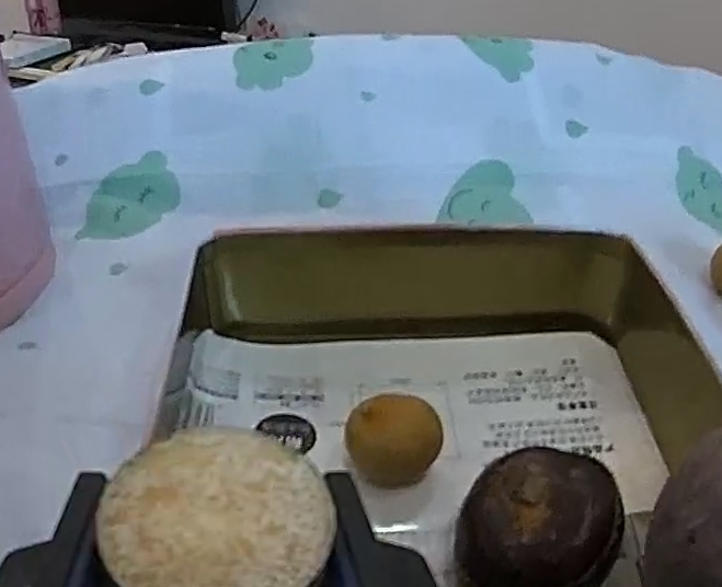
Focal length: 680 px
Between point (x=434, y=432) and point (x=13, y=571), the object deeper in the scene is point (x=434, y=432).
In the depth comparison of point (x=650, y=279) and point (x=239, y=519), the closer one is point (x=239, y=519).
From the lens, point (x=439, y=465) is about 19.4 centimetres away.
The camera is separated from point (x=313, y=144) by 33.9 centimetres.
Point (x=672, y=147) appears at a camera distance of 36.2 centimetres.
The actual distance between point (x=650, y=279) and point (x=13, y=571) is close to 20.0 centimetres.
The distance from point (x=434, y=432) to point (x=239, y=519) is 9.7 centimetres.
